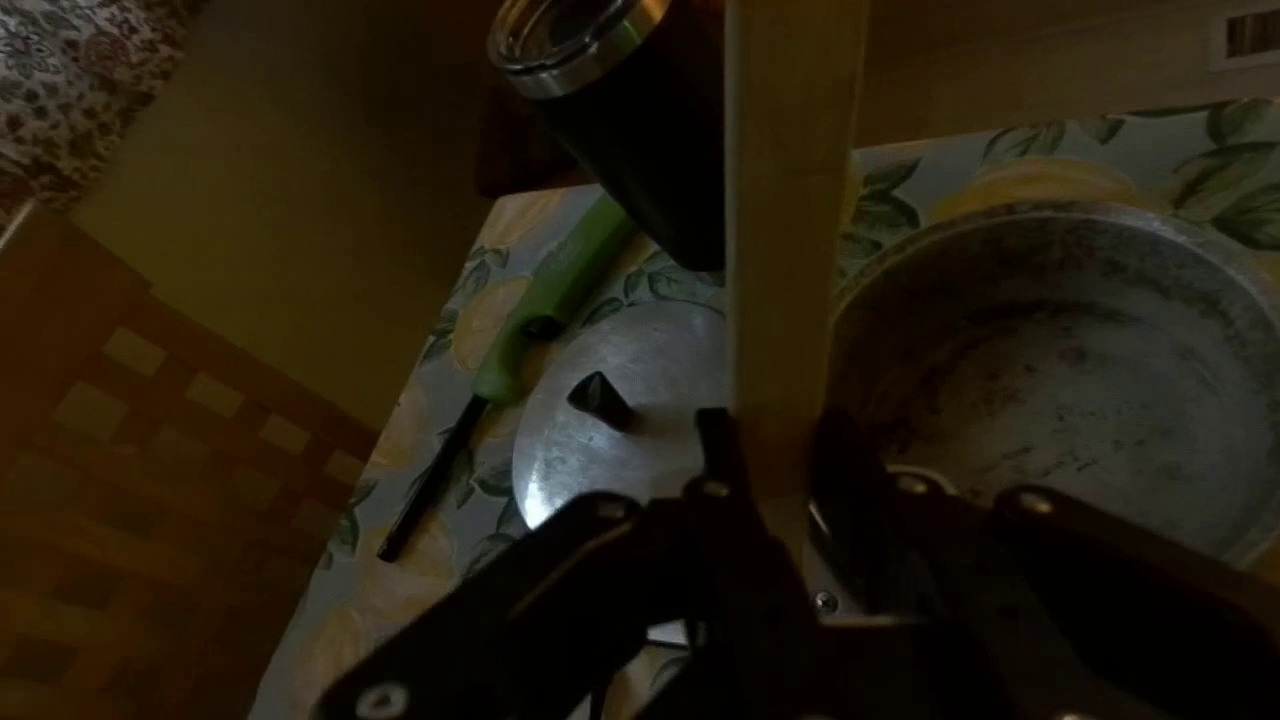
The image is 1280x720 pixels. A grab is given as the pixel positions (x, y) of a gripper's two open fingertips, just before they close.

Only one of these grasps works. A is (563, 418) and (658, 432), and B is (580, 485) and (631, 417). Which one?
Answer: A

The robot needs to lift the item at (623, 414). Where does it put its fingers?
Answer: [[588, 444], [640, 381]]

